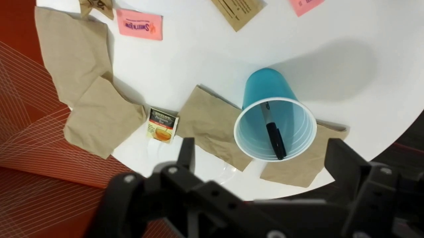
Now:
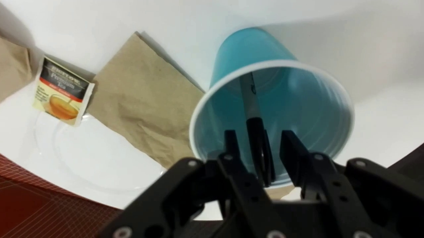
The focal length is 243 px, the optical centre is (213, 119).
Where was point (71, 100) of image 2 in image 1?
[166, 129]
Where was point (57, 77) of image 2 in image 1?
[158, 117]
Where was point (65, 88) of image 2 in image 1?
[163, 123]
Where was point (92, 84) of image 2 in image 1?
[177, 118]
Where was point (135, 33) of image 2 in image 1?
[197, 85]
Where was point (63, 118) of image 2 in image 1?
[163, 140]
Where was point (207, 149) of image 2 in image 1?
[247, 146]
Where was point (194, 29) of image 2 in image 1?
[229, 77]
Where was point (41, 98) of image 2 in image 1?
[150, 130]
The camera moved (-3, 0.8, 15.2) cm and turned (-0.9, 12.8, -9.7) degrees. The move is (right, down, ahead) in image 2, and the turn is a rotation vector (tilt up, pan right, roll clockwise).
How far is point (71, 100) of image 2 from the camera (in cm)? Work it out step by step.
Same point in image 1: (166, 129)
Lens distortion: small
Corrected for the turn = (166, 129) rotated by (0.9, -12.8, 9.7) degrees = (106, 112)
Disparity in x = 106 − 71 = 35 px
Pixels from centre = 106 − 213 = -107 px
Depth = (focal length × move right − pixels from centre × move ahead) / disparity = (243 × (-3) − (-107) × 15.2) / 35 = (-729 − (-1626.4)) / 35 = 897.4 / 35 = 25.6 cm
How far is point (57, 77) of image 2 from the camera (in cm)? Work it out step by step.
Same point in image 1: (158, 117)
Lens distortion: small
Corrected for the turn = (158, 117) rotated by (0.9, -12.8, 9.7) degrees = (99, 98)
Disparity in x = 99 − 57 = 42 px
Pixels from centre = 99 − 213 = -114 px
Depth = (focal length × move right − pixels from centre × move ahead) / disparity = (243 × (-3) − (-114) × 15.2) / 42 = (-729 − (-1732.8)) / 42 = 1003.8 / 42 = 23.9 cm
